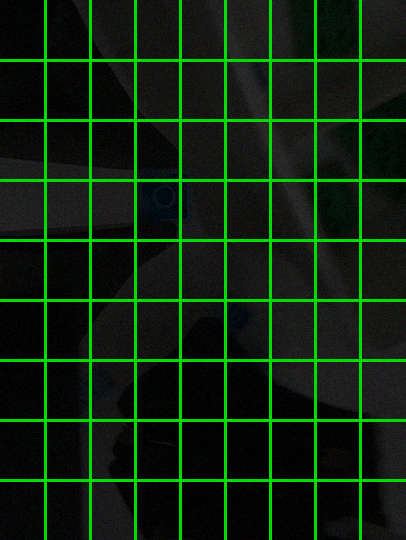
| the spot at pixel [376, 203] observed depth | 28.2 centimetres |
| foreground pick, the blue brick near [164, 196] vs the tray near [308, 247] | the blue brick |
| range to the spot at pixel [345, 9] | 23.1 centimetres |
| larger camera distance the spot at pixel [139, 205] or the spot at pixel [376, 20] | the spot at pixel [376, 20] |
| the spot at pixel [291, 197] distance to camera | 17.2 centimetres |
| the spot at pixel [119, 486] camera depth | 19.8 centimetres |
